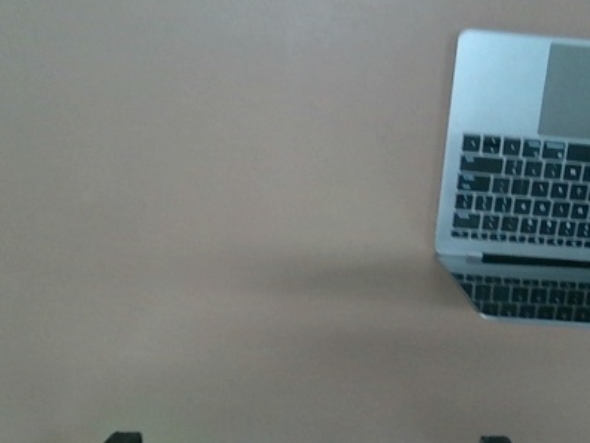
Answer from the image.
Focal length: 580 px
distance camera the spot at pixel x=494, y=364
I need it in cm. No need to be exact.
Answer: ~58 cm
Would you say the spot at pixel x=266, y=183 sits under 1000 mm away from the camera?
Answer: yes
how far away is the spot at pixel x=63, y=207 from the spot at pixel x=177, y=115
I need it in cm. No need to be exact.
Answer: ~15 cm
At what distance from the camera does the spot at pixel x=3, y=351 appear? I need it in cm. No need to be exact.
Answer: ~62 cm
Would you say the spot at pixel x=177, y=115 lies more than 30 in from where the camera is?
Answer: no
